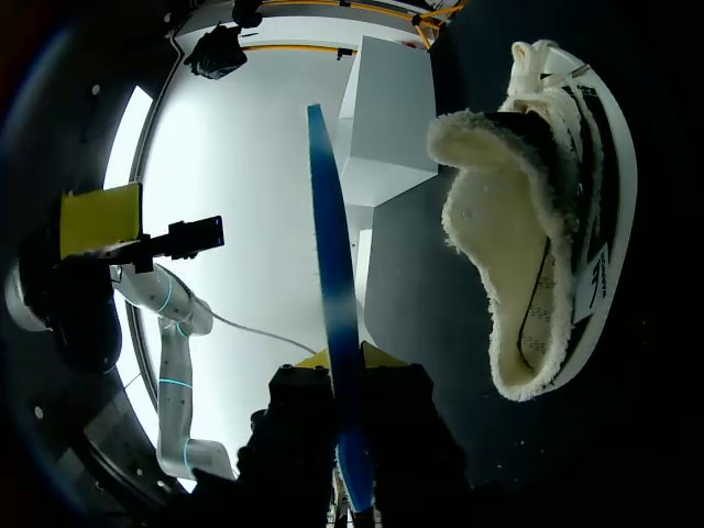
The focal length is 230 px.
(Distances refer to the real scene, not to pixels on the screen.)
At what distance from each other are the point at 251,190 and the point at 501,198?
1.528m

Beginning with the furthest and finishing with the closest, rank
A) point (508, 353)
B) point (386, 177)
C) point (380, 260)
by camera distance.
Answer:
1. point (380, 260)
2. point (386, 177)
3. point (508, 353)

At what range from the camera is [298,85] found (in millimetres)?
1324

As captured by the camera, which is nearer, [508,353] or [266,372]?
[508,353]

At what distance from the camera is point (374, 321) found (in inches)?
24.67

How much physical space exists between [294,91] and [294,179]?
0.722 m

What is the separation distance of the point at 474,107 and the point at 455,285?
0.783 ft

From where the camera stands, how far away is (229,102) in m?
1.257

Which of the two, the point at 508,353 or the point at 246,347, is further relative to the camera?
the point at 246,347

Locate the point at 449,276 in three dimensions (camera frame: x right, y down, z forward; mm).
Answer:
(128, 20, 291)

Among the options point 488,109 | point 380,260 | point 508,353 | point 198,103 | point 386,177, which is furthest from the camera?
point 198,103

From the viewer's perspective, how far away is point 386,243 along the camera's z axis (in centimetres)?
56.7

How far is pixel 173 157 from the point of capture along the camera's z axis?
48.35 inches

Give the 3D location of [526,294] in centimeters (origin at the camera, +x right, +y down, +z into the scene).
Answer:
(12.4, 2.3, 13.2)

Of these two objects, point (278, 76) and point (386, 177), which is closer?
point (386, 177)

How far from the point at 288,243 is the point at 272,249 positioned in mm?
115

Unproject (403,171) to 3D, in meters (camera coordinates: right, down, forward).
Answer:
(0.078, -0.142, 0.337)

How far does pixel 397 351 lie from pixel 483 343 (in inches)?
10.19

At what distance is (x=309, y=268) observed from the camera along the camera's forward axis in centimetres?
149.1

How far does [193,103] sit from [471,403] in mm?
2257

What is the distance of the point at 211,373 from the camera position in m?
1.375

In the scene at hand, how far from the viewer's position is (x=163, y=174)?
1.227 m

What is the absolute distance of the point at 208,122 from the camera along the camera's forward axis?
124.8 cm
